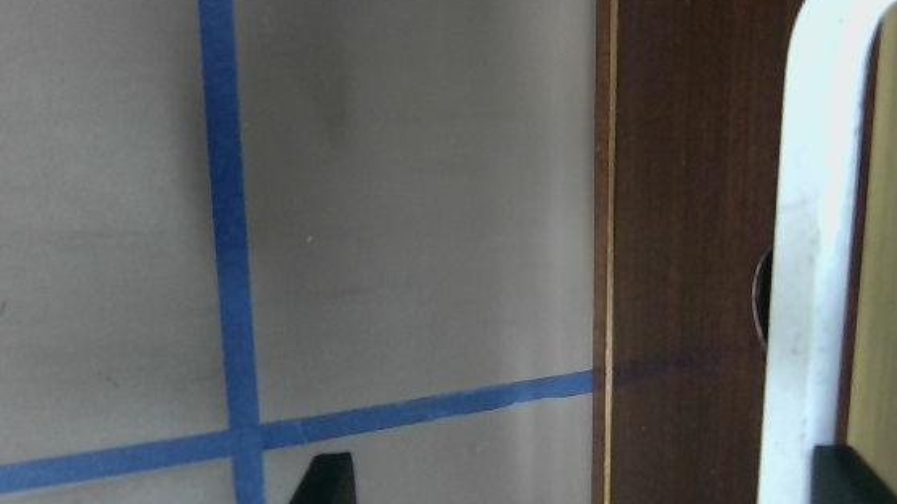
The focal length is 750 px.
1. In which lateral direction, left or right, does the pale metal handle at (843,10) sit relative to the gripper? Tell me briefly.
Hmm, right.
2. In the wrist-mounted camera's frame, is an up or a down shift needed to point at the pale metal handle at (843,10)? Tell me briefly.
Up, toward the pale metal handle at (843,10).
